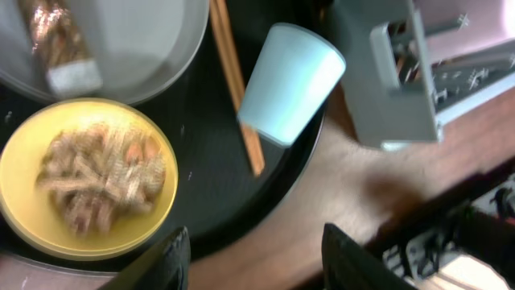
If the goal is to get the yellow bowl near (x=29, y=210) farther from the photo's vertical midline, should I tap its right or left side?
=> right
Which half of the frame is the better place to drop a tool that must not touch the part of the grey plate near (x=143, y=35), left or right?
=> right
